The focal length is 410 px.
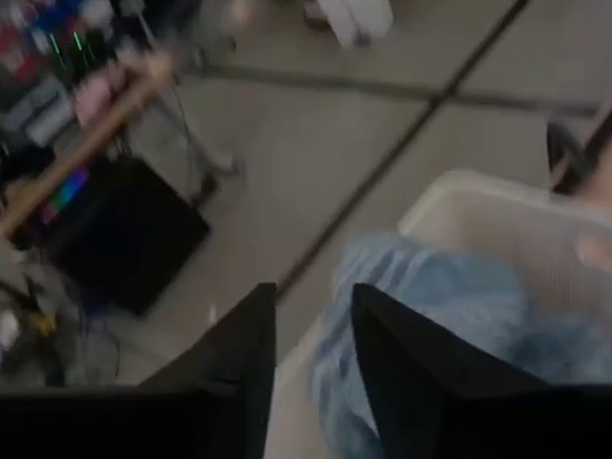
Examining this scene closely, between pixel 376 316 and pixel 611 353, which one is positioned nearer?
pixel 376 316

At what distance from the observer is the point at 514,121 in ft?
5.77

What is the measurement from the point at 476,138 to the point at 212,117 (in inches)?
77.04

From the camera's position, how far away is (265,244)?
1.97m

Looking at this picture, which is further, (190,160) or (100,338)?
(190,160)

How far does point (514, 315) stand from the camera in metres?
0.31

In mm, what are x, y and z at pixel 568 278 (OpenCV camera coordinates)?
(223, 42, 364)

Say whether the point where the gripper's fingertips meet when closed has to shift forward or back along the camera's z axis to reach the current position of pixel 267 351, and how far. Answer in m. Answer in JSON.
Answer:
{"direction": "back", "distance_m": 0.031}

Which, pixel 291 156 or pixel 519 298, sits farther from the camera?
pixel 291 156

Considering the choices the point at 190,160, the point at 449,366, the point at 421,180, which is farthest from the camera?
the point at 190,160

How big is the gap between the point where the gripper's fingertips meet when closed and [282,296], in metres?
1.65

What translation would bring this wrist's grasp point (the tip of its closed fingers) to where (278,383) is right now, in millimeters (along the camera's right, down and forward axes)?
(-25, 101, 213)

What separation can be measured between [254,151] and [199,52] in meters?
1.66

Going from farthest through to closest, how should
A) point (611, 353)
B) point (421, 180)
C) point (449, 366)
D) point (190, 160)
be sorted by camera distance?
point (190, 160) → point (421, 180) → point (611, 353) → point (449, 366)

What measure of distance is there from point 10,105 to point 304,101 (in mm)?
1614

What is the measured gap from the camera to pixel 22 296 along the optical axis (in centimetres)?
234.2

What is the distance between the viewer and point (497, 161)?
167.3 cm

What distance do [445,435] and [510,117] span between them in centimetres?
197.6

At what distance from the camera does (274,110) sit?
271.0 cm

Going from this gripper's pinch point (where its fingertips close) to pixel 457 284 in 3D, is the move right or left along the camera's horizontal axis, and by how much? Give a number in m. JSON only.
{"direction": "right", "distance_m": 0.117}

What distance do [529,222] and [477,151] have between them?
152.5 centimetres

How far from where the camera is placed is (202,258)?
2.11 metres

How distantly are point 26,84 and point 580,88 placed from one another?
8.390 feet

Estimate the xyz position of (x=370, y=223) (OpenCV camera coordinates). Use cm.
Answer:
(26.9, -2.4, 177.2)

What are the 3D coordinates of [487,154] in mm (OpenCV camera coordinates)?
(733, -302, 1713)

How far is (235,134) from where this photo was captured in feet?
9.06

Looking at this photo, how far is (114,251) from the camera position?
1.80 m
